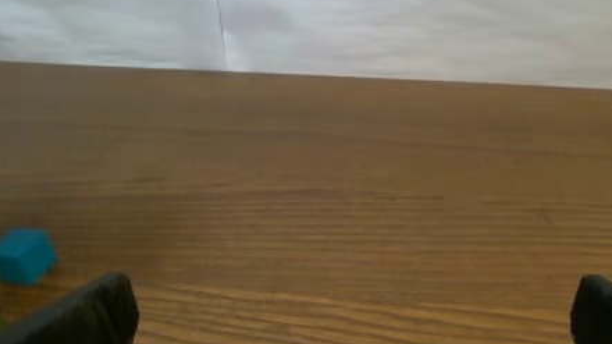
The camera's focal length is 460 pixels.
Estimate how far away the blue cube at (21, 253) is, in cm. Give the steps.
Real size ≈ 4.2 cm
Endpoints: (7, 232), (39, 280)
Apparent size = √((39 - 7)² + (280 - 232)²) = 58 px
Depth = focal length · real size / apparent size = 460 · 4.2 / 58 = 33.3 cm
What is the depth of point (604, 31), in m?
0.571
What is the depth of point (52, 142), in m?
0.479
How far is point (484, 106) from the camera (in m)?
0.565
